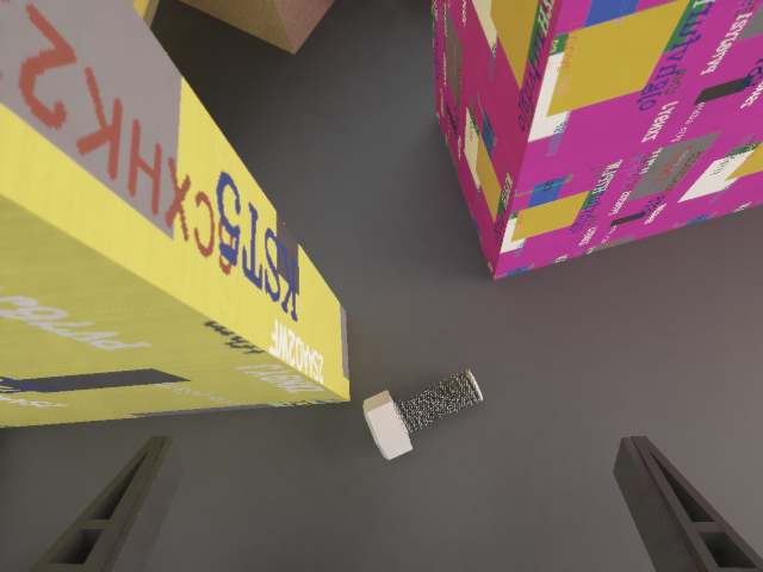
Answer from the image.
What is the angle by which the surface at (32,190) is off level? 90 degrees
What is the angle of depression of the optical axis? 72 degrees
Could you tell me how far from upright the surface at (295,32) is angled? 0 degrees
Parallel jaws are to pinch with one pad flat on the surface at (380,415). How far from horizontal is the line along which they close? 89 degrees
